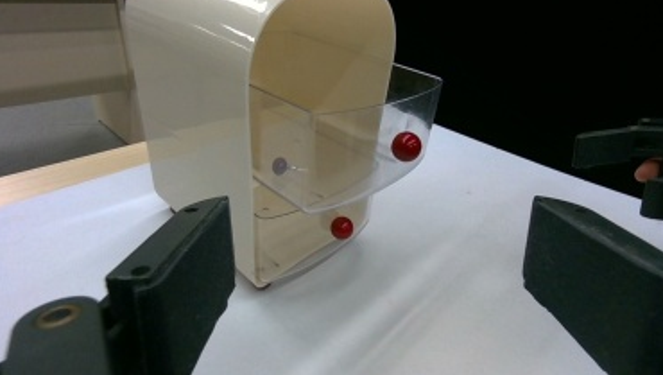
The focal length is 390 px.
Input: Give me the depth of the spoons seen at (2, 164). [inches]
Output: not in frame
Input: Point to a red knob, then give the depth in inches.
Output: (341, 226), 11.2 in
